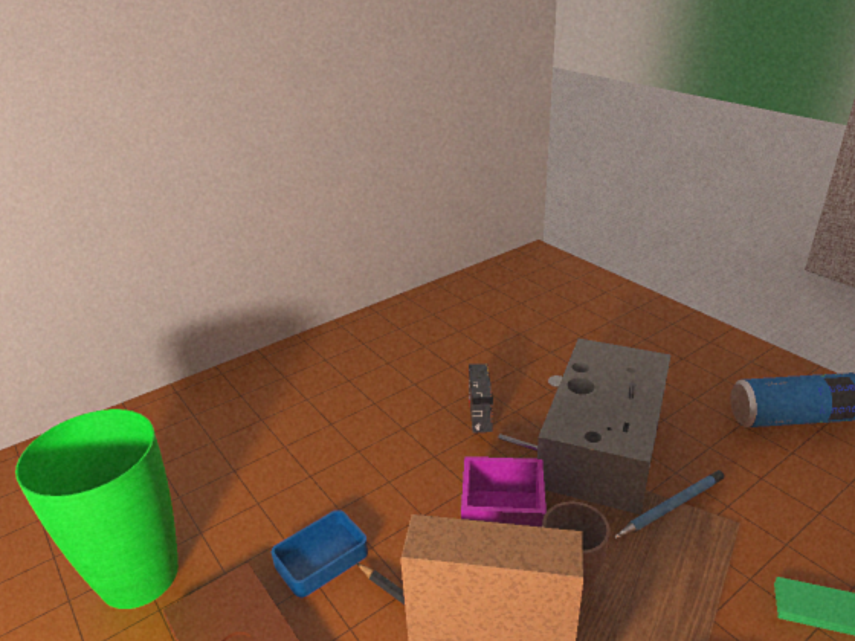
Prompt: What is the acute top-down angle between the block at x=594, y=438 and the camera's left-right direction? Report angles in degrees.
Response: ~67°.

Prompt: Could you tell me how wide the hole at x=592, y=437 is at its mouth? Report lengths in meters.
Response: ~0.016 meters.

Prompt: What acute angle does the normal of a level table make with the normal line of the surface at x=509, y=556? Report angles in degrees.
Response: ~0°.

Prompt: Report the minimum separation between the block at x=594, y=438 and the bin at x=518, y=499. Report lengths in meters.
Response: ~0.005 meters.

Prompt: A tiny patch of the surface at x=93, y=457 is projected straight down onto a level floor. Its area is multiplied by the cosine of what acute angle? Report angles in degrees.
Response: ~86°.

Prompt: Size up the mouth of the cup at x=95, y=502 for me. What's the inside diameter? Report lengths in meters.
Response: ~0.097 meters.

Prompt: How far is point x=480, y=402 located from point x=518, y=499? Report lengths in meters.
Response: ~0.119 meters.

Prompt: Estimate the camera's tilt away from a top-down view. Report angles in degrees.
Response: ~58°.

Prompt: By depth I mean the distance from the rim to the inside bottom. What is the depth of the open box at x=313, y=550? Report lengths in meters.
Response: ~0.017 meters.

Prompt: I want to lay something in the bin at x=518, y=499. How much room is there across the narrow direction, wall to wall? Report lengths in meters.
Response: ~0.059 meters.

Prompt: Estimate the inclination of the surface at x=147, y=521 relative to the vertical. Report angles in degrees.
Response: ~5°.

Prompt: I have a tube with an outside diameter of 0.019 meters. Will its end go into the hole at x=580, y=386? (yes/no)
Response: Yes.

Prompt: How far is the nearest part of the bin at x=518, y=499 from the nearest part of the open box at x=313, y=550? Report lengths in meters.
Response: ~0.087 meters.

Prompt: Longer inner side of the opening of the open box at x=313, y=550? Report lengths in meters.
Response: ~0.071 meters.

